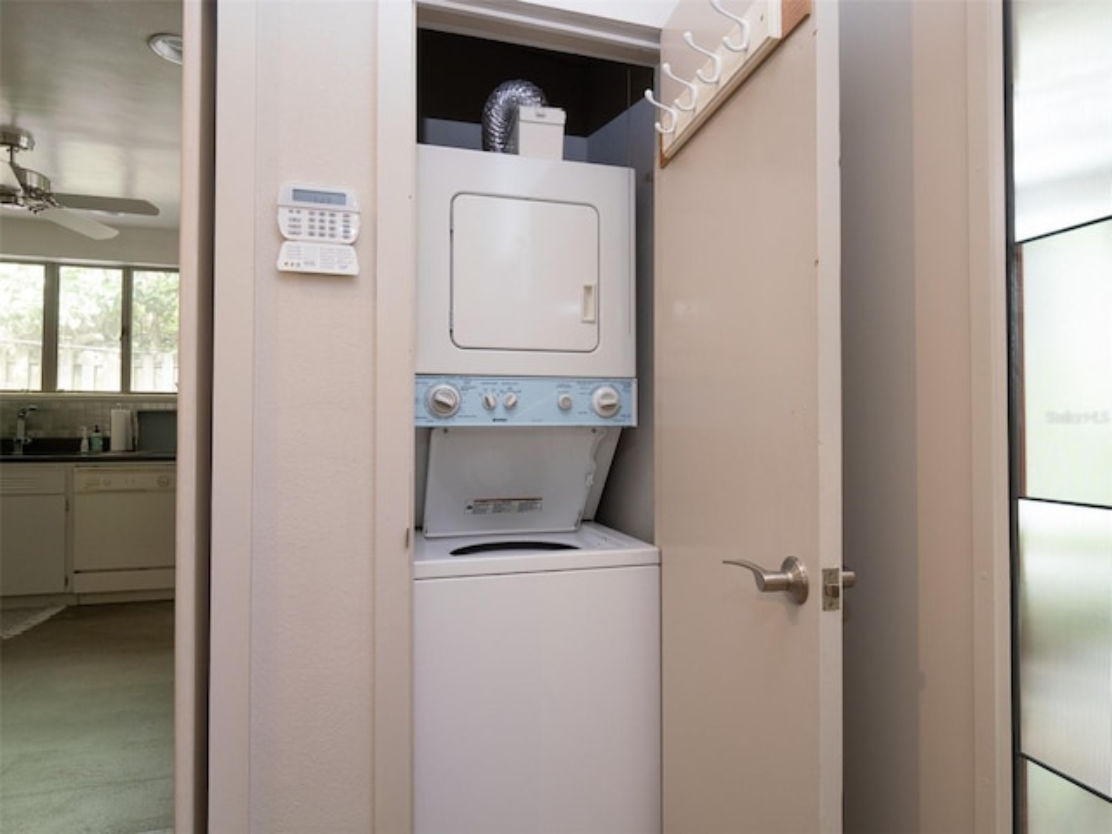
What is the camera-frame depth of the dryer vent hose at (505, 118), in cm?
203.9
